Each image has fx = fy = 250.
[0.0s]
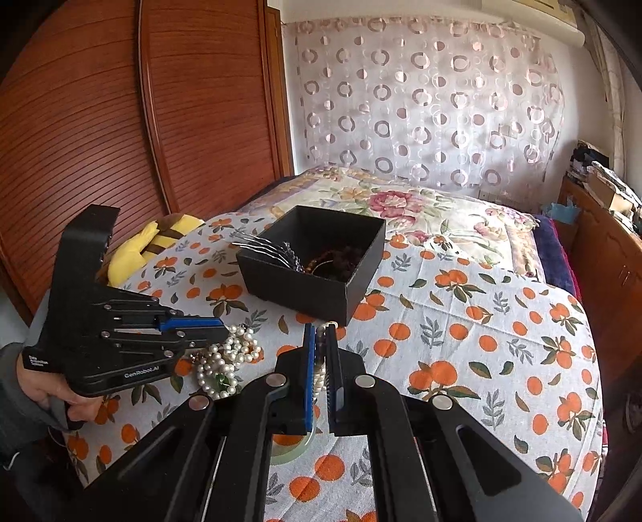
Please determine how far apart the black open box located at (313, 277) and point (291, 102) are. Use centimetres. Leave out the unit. 236.9
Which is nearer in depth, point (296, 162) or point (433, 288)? point (433, 288)
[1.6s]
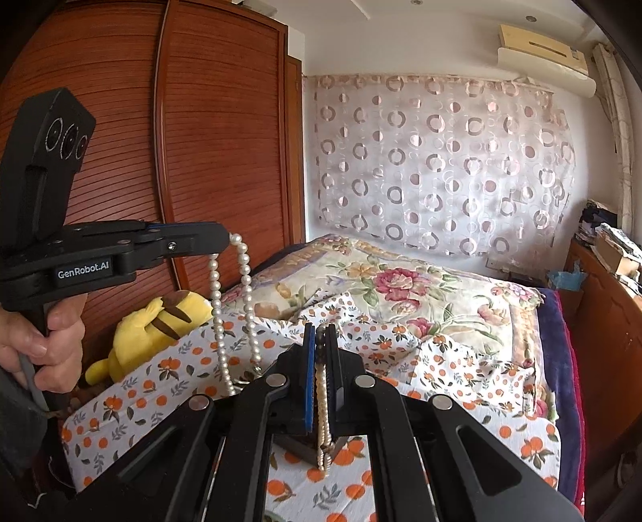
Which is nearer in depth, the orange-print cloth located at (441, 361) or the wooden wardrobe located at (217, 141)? orange-print cloth
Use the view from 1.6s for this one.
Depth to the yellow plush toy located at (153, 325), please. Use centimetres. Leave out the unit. 55.8
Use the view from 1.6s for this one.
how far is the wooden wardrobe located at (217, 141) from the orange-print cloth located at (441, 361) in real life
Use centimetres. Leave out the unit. 113.6
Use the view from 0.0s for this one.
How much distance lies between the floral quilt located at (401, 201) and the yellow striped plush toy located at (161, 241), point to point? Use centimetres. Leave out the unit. 101.5
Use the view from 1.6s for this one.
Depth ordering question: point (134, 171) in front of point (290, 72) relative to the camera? Yes.
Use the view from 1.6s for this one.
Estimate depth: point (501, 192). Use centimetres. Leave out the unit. 144.2
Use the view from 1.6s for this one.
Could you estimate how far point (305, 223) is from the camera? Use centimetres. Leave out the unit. 250.3
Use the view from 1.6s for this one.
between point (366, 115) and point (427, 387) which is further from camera point (366, 115)
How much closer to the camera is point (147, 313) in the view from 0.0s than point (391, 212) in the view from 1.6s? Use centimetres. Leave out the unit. 184.1
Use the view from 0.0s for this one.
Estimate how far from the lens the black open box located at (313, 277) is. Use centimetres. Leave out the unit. 21.2
